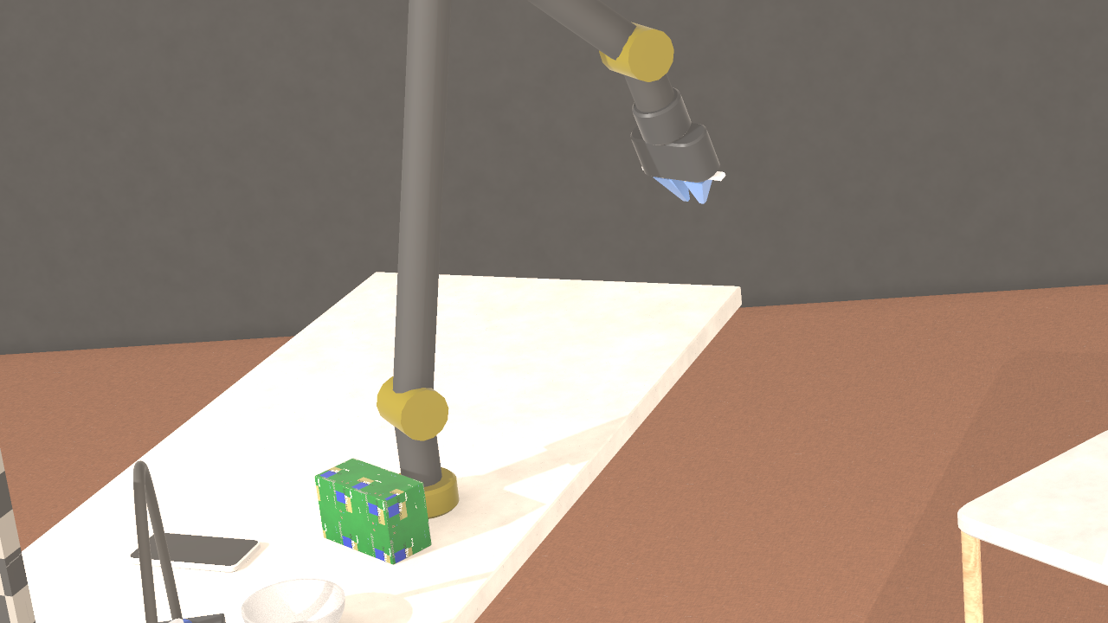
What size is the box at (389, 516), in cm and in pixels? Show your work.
Physical span: about 13.9 cm
Edges: (317, 491), (430, 531)
Apparent span = sqrt((430 - 317)^2 + (531 - 491)^2) = 120 px
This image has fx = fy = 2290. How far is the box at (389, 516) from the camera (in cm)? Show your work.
Distance = focal length * physical span / apparent span = 2290 * 13.9 / 120 = 265.3 cm
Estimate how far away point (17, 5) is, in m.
5.559
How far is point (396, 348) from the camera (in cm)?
259.9
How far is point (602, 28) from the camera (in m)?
2.569
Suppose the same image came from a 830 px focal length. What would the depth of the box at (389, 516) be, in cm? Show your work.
Distance = focal length * physical span / apparent span = 830 * 13.9 / 120 = 96.1 cm
